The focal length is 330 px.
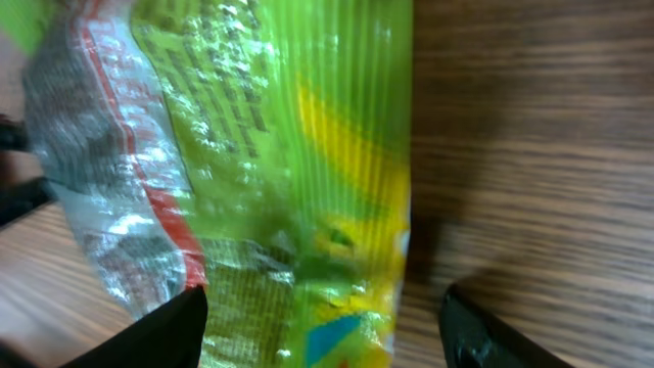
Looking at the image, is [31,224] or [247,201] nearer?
[247,201]

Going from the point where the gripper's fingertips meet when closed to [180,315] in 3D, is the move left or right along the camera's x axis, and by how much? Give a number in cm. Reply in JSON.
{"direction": "left", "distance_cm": 3.4}

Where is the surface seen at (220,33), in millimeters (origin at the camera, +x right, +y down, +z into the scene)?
(-26, -38, 83)

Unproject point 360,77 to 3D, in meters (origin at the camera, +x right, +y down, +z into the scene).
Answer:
(0.008, -0.023, 0.071)

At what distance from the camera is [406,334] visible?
10.6 cm

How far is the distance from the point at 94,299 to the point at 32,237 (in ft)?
0.243

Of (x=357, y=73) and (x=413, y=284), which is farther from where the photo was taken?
(x=413, y=284)

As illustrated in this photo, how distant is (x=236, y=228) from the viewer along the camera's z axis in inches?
4.12

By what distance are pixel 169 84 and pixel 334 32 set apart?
5.4 centimetres

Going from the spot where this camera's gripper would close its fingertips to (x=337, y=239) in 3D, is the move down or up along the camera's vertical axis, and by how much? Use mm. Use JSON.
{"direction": "up", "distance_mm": 20}

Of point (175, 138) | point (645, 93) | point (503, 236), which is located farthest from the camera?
point (175, 138)

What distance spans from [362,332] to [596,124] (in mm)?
77

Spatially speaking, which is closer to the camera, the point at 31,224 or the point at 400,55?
the point at 400,55

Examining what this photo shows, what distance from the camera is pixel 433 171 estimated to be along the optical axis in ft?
0.278

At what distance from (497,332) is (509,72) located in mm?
54

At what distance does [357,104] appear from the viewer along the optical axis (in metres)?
0.074

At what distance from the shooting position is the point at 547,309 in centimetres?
8.2

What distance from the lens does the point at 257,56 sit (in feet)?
0.264

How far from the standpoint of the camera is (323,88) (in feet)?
0.240

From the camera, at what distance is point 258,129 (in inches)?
3.53

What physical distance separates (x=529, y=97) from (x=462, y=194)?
0.026m

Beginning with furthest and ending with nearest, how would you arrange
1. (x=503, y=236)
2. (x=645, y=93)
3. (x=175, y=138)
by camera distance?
(x=175, y=138)
(x=503, y=236)
(x=645, y=93)

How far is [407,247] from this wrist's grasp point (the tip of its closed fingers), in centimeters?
2.9

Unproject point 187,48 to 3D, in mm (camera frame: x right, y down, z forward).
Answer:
(-36, -36, 88)

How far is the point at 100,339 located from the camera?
0.812 ft

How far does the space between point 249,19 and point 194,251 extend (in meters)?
0.078

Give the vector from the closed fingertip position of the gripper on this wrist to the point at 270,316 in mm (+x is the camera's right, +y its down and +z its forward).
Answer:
(-17, 8, 12)
